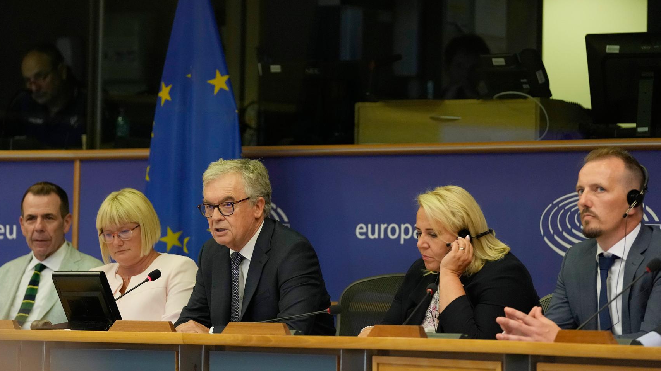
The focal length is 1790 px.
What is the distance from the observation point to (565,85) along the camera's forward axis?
41.6 feet

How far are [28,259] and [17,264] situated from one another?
0.05 meters

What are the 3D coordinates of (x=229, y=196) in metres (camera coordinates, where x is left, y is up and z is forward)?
(0.38, -0.04, 6.82)

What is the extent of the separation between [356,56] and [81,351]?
8.20 m

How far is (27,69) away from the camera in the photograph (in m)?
11.8

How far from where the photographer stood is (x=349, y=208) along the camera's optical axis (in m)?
8.42

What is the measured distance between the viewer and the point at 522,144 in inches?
317

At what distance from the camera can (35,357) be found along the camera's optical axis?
17.2 ft

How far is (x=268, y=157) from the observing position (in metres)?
8.70

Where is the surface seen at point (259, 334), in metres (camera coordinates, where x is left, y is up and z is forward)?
(0.19, -0.41, 4.90)

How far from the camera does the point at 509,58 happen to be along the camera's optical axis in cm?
946

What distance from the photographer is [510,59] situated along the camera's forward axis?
9471 mm

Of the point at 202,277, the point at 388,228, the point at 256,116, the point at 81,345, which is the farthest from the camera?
the point at 256,116

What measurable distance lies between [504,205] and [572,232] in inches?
14.5

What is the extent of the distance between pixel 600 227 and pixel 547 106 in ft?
11.0

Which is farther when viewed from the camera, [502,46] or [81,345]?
[502,46]

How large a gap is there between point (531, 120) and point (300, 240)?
254 centimetres

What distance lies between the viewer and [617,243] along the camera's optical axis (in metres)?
5.78

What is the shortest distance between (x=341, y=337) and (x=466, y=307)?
1076 mm

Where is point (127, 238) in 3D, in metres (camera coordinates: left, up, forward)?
(0.82, -0.22, 7.25)

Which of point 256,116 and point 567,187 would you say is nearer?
point 567,187

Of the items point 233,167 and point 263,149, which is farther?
point 263,149

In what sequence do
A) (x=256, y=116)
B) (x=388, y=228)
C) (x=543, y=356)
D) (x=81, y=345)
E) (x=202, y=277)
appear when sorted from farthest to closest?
(x=256, y=116) → (x=388, y=228) → (x=202, y=277) → (x=81, y=345) → (x=543, y=356)
